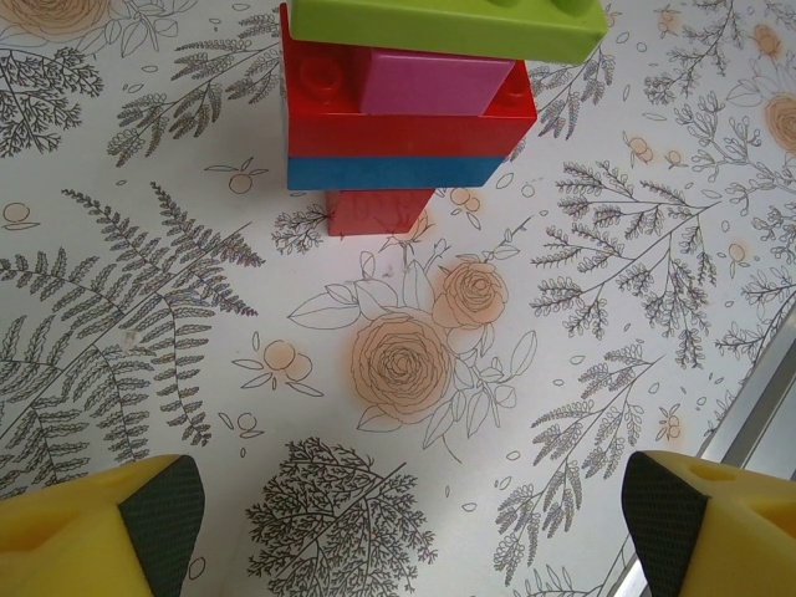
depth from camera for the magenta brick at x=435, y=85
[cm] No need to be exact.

11 cm

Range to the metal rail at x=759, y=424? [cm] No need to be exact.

21 cm

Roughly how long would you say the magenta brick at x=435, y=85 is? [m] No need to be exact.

0.03 m

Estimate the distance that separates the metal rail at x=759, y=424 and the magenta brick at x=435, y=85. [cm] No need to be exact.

21 cm

